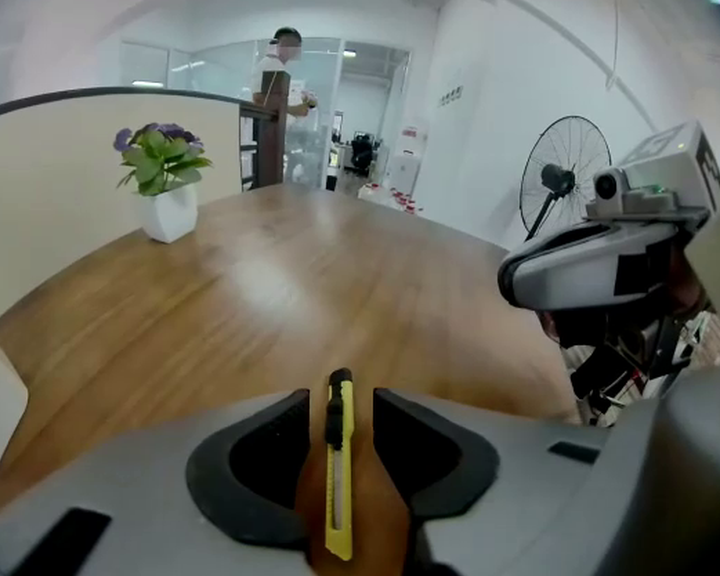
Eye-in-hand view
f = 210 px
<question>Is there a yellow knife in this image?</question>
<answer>yes</answer>
